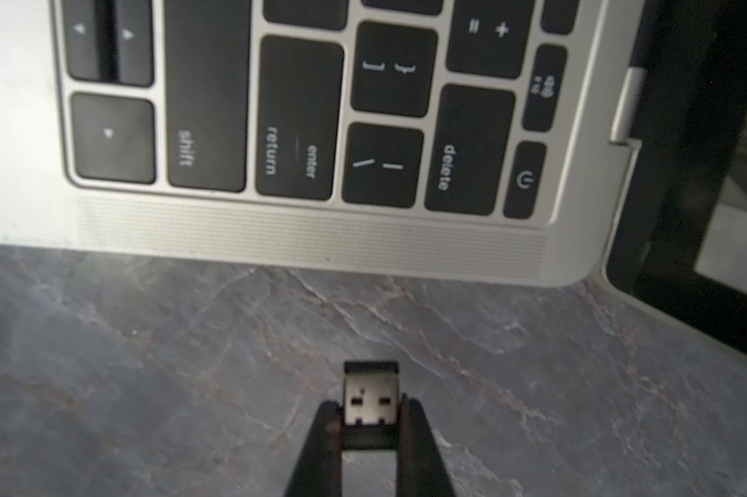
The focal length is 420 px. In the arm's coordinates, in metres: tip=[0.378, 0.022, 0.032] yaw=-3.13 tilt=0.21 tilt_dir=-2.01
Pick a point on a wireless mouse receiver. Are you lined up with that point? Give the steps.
Wireless mouse receiver: pixel (372, 399)
Going straight down, the gripper lands at: (364, 429)
Gap right in the image ~ 0.001 m
Gap up in the image ~ 0.010 m
Image right, in the arm's axes = (cos(yaw), sin(yaw)) = (cos(-3.13), sin(-3.13)) = (-1.000, -0.012)
Image up, in the arm's axes = (-sin(yaw), cos(yaw)) = (0.012, -1.000)
Move = gap right * image right + gap up * image up = 0.001 * (-1.000, -0.012) + 0.010 * (0.012, -1.000) = (-0.001, -0.010) m
Target = tip + move = (0.378, 0.022) + (-0.001, -0.010) = (0.377, 0.012) m
Distance to move = sqrt((-0.001)**2 + (-0.010)**2) = 0.010 m
Lined up (within 0.02 m)? 0.010 < 0.02, so yes
